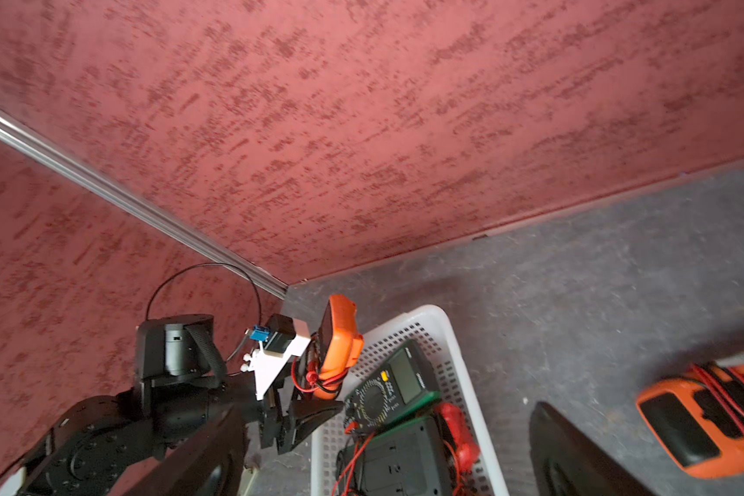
* **tool tip to the basket @ (423, 324) along axis:** 306 mm.
* **fingertip approach offset of the orange multimeter @ (339, 339):** 201 mm.
